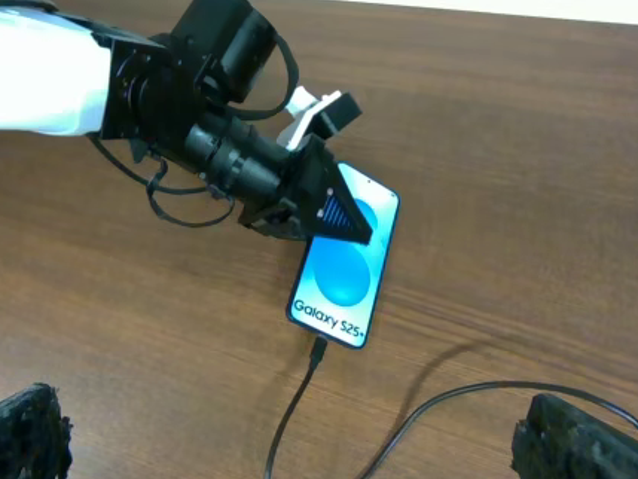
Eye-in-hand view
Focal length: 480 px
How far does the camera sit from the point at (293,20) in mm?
Approximately 646 millimetres.

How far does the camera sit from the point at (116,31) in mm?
Approximately 312 millimetres.

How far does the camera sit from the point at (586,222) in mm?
Approximately 447 millimetres.

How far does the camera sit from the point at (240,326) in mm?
Approximately 436 millimetres.

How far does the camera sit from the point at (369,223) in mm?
Approximately 451 millimetres.

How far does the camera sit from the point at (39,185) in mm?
Approximately 554 millimetres.

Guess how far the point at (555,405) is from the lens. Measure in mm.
Approximately 88 millimetres.

